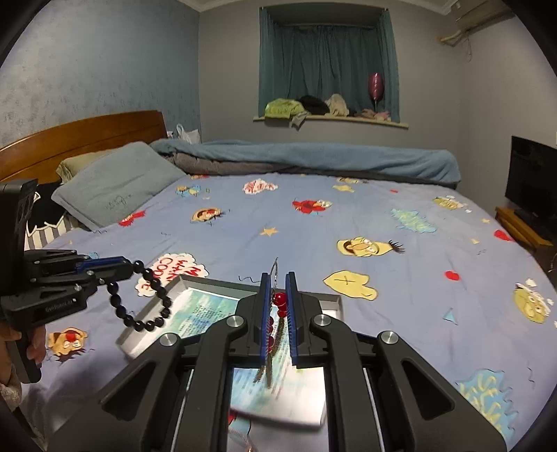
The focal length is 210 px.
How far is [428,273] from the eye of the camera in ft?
1.141

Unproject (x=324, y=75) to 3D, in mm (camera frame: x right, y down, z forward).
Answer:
(605, -1904, 2119)

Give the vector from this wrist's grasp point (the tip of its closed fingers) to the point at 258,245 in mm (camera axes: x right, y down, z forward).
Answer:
(-43, 5, 384)

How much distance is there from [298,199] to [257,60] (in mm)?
1953

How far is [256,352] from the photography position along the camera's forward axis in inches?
2.57

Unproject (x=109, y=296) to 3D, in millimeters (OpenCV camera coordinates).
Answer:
(-356, 145, 338)

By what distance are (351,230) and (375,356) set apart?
507 millimetres

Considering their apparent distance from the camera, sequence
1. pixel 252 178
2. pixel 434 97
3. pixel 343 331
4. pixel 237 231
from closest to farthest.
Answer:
pixel 343 331
pixel 237 231
pixel 252 178
pixel 434 97

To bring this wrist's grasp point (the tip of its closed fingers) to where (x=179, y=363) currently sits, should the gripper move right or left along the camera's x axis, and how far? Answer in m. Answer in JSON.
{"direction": "left", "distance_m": 0.035}

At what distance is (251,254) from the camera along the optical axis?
0.477 metres

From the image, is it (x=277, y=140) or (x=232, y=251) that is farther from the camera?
(x=277, y=140)

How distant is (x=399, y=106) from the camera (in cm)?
164.4

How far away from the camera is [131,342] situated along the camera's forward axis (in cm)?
24.1

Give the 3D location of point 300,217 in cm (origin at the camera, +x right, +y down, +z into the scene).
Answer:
(7.3, -3.1, 63.1)

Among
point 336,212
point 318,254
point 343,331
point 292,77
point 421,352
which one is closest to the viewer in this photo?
point 343,331

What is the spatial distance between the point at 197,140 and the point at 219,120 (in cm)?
44.3

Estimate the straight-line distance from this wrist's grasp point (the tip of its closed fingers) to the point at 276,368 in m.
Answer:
0.174

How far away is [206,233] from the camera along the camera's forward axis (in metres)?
0.573

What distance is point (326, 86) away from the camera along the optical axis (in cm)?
218.1

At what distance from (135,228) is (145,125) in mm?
1232

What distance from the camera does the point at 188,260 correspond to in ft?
1.499

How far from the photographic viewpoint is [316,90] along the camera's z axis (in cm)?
224.3

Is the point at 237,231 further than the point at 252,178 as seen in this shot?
No

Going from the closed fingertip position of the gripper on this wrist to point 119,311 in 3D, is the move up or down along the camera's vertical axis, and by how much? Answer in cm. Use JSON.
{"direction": "down", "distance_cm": 5.2}

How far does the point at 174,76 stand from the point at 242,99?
0.784 metres

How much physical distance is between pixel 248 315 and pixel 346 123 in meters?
2.227

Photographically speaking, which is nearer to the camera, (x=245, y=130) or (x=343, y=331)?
(x=343, y=331)
